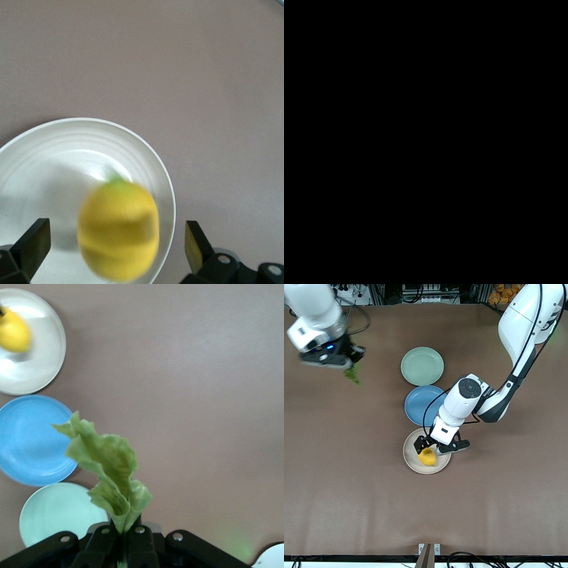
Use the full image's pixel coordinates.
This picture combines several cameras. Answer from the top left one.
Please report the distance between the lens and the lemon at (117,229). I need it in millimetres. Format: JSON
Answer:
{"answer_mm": 170}
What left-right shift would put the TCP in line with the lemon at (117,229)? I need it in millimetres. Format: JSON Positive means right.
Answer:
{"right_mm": -1}
